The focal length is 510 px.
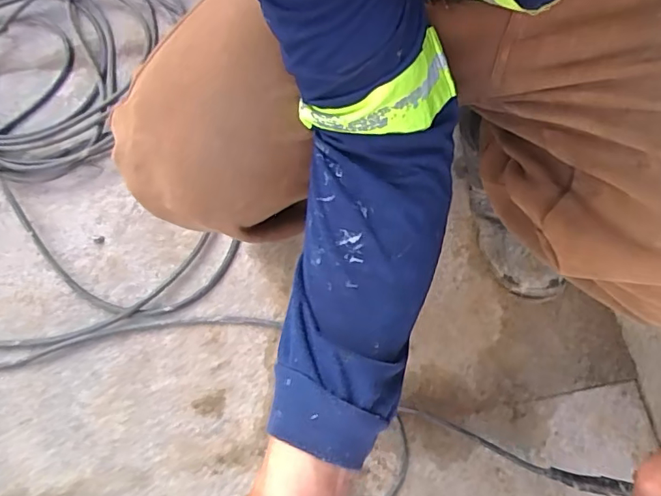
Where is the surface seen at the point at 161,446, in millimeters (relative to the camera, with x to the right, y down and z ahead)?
(-199, 231, 633)

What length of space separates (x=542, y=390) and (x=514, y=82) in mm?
412

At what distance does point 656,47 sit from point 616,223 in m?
0.13

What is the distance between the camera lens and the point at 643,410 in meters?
0.62

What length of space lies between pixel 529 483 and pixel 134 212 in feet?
1.95

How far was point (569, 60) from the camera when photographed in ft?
1.16

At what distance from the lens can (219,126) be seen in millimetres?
304

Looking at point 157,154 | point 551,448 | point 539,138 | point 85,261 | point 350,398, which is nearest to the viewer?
point 350,398

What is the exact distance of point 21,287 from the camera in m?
0.69

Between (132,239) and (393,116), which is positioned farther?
(132,239)

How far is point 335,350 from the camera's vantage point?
0.28 meters

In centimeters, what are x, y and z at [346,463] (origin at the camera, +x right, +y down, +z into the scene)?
(0.8, 10.9, 27.7)

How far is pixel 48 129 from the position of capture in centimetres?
72.1

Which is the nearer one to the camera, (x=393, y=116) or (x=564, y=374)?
(x=393, y=116)

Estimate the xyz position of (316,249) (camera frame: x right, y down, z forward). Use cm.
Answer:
(-0.8, 0.0, 31.4)

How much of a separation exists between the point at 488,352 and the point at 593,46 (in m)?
0.40

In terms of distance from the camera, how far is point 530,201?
1.203 feet

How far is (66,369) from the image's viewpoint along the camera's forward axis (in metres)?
0.66

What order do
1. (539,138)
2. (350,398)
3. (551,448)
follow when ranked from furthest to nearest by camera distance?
(551,448) → (539,138) → (350,398)

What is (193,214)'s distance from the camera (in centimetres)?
32.4

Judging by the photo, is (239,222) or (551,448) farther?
(551,448)

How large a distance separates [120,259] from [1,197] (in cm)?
20.1

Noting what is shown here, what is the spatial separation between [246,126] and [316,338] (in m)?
0.13
